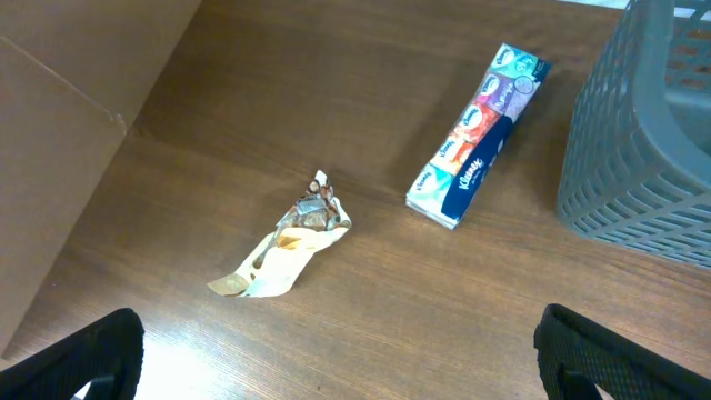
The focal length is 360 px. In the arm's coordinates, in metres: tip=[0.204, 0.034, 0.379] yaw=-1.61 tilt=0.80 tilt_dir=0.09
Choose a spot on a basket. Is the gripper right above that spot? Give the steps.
Basket: pixel (636, 181)
Where the gripper would land: (392, 326)
Error right in the image: about 0.190 m
Error up in the image: about 0.104 m
Image right, in the arm's axes = (cos(yaw), sin(yaw)) = (cos(-1.61), sin(-1.61)) = (-0.039, -0.999)
Image up, in the arm's axes = (-sin(yaw), cos(yaw)) = (0.999, -0.039)
Move = error right * image right + error up * image up = 0.190 * (-0.039, -0.999) + 0.104 * (0.999, -0.039) = (0.096, -0.194) m
New position = tip + move = (0.204, 0.034) + (0.096, -0.194) = (0.300, -0.160) m
Length of the move = sqrt(0.096^2 + (-0.194)^2) = 0.216 m
Lined up (within 0.02 m)? 0.216 >= 0.02, so no
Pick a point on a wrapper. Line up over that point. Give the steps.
Wrapper: pixel (314, 223)
Where the gripper would land: (392, 326)
Error right in the image: about -0.092 m
Error up in the image: about 0.119 m
Image right, in the arm's axes = (cos(yaw), sin(yaw)) = (cos(-1.61), sin(-1.61)) = (-0.039, -0.999)
Image up, in the arm's axes = (-sin(yaw), cos(yaw)) = (0.999, -0.039)
Move = error right * image right + error up * image up = -0.092 * (-0.039, -0.999) + 0.119 * (0.999, -0.039) = (0.122, 0.087) m
New position = tip + move = (0.204, 0.034) + (0.122, 0.087) = (0.326, 0.121) m
Length of the move = sqrt(0.122^2 + 0.087^2) = 0.150 m
Lined up before the move (within 0.02 m)? 0.150 >= 0.02, so no
